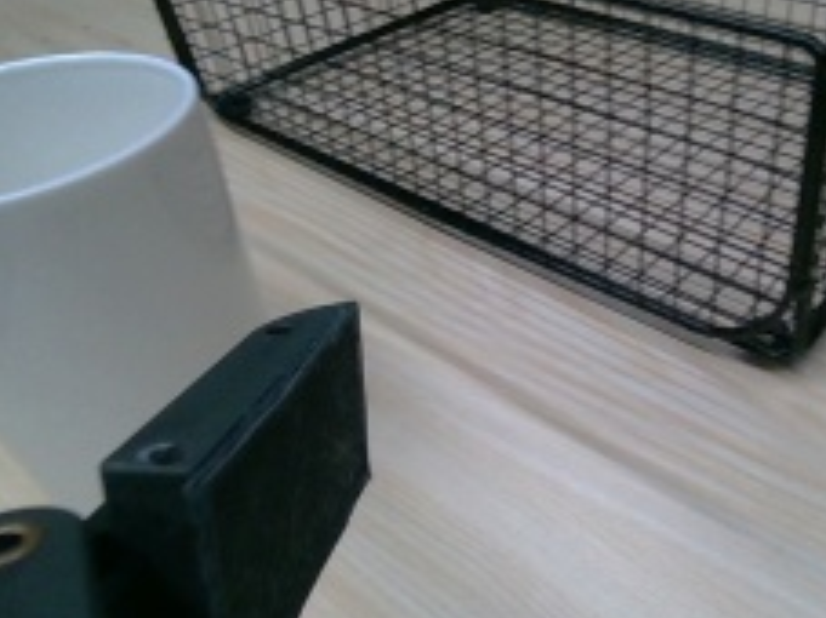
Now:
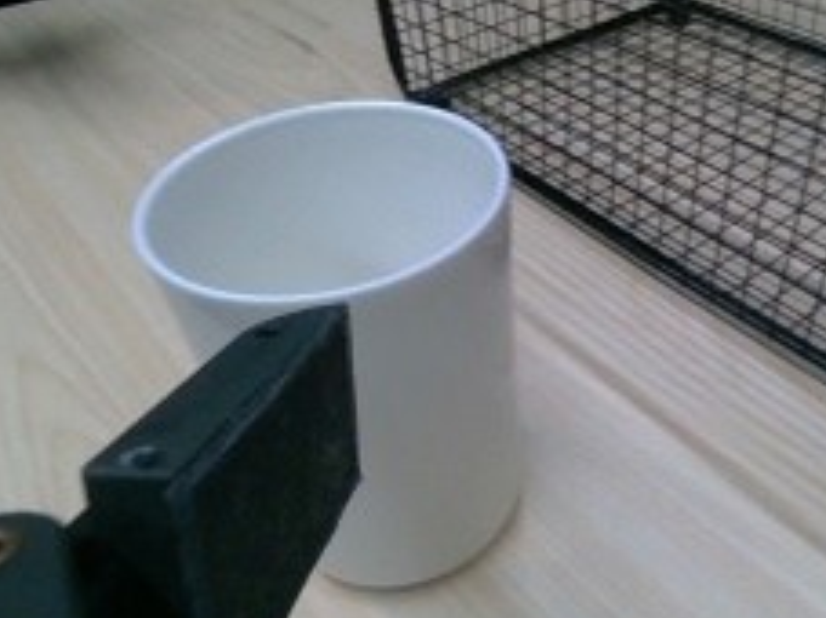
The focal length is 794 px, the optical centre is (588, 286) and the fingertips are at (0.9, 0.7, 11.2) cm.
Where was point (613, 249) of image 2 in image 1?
[405, 212]
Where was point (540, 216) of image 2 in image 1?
[332, 190]
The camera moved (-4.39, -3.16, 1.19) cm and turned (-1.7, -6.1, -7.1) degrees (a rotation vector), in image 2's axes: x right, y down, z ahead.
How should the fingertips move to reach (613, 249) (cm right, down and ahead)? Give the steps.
In image 1: (405, 212)
Lens distortion: small
With the camera's turn undone = (405, 212) rotated by (1.7, 6.1, 7.1) degrees = (503, 173)
Shift in x = 503 - 613 = -110 px
Pixels from centre = 503 - 588 = -85 px
Depth = (focal length × move right - pixels from centre × move ahead) / shift = (794 × (-4.39) - (-85) × 1.19) / (-110) = (-3485.66 - (-101.15)) / (-110) = -3384.51 / (-110) = 30.8 cm
Right of the camera = (x - centre x) × depth / focal length = (613 - 588) × 30.8 / 794 = 1.0 cm
Down from the camera = (y - centre y) × depth / focal length = (249 - 286) × 30.8 / 794 = -1.4 cm
From the fingertips = (right, down, depth) - fingertips = (1.0, -1.4, 30.8) - (0.9, 0.7, 11.2) = (0.1, -2.1, 19.6) cm
Would the fingertips close on that exact spot? no
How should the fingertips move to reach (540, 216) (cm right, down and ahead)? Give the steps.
In image 1: (332, 190)
Lens distortion: small
With the camera's turn undone = (332, 190) rotated by (1.7, 6.1, 7.1) degrees = (436, 144)
Shift in x = 436 - 540 = -104 px
Pixels from centre = 436 - 588 = -152 px
Depth = (focal length × move right - pixels from centre × move ahead) / shift = (794 × (-4.39) - (-152) × 1.19) / (-104) = (-3485.66 - (-180.88)) / (-104) = -3304.78 / (-104) = 31.8 cm
Right of the camera = (x - centre x) × depth / focal length = (540 - 588) × 31.8 / 794 = -1.9 cm
Down from the camera = (y - centre y) × depth / focal length = (216 - 286) × 31.8 / 794 = -2.8 cm
From the fingertips = (right, down, depth) - fingertips = (-1.9, -2.8, 31.8) - (0.9, 0.7, 11.2) = (-2.8, -3.5, 20.6) cm
Would the fingertips close on that exact spot? no
